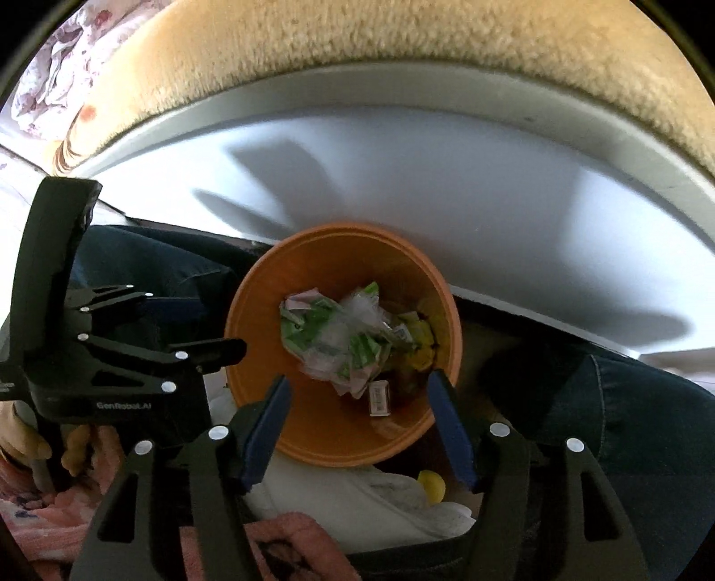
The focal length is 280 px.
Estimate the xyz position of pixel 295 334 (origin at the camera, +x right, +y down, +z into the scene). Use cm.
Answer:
(-8.3, 3.1, 34.4)

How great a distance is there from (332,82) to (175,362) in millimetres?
137

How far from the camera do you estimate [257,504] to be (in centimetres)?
20.3

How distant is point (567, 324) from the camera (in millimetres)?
314

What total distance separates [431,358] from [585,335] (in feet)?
0.808

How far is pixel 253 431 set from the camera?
7.9 centimetres

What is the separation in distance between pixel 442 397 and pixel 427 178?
0.135 metres

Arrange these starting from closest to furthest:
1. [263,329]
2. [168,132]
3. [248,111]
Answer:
[248,111]
[168,132]
[263,329]

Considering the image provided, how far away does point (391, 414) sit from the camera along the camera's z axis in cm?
35.9

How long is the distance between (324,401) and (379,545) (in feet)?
0.724

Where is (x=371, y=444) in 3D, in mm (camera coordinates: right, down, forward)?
(11, 134, 253)

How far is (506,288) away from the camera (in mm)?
299

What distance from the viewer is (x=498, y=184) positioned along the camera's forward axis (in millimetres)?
135

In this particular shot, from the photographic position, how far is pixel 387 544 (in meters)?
0.184

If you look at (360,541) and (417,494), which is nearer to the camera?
(360,541)

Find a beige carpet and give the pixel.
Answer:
(402, 30)

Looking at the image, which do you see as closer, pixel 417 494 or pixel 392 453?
pixel 392 453

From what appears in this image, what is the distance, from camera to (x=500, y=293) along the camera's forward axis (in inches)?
12.96

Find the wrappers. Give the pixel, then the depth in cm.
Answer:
(353, 340), 35.0 cm
